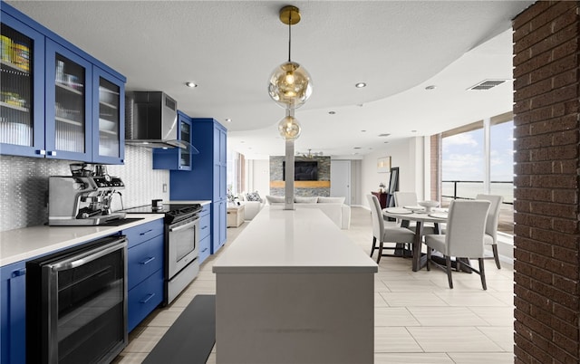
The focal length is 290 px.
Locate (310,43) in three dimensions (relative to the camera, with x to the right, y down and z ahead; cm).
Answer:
(14, -99, 203)

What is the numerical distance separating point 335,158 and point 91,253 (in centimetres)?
1189

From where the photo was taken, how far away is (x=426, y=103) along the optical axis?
4285 millimetres

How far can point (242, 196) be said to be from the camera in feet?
29.8

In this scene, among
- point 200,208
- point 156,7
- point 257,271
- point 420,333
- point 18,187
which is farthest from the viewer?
point 200,208

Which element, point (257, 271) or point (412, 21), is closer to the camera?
point (257, 271)

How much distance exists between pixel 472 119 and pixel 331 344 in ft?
18.7

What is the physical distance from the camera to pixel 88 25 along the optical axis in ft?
5.95

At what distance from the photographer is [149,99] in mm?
3184

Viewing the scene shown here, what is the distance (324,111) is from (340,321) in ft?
13.7

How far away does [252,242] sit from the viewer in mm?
1479

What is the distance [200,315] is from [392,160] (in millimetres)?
8298

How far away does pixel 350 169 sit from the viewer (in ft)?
43.4

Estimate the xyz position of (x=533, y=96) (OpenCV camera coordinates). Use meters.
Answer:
(1.45, -0.51, 1.70)

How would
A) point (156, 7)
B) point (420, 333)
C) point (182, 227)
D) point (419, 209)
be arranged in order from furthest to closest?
1. point (419, 209)
2. point (182, 227)
3. point (420, 333)
4. point (156, 7)

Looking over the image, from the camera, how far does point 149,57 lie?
2.29 meters

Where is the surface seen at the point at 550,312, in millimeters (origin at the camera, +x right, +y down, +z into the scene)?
(1422, 715, 1559)

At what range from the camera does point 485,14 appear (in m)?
1.70

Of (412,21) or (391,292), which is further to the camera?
(391,292)

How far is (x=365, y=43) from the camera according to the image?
80.0 inches

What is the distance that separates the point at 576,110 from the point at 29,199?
339 centimetres

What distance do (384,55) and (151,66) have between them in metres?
1.95
